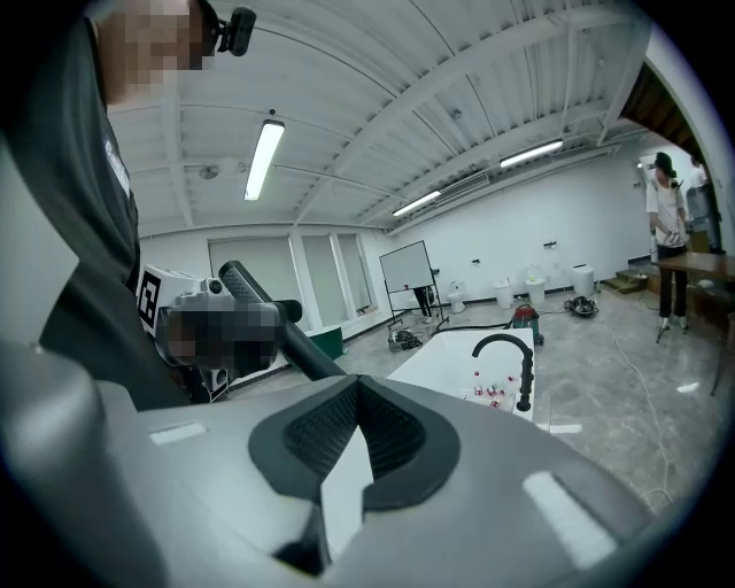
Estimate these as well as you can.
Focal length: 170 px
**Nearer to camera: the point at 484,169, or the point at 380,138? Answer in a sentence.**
Between the point at 484,169 and the point at 380,138, the lens is nearest to the point at 380,138.

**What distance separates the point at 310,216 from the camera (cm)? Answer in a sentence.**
From the viewpoint of this photo, the point at 310,216 is 361 cm away.

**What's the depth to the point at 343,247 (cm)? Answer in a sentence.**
The camera sees the point at 343,247 at a depth of 454 cm.

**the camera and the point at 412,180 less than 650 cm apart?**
Yes.

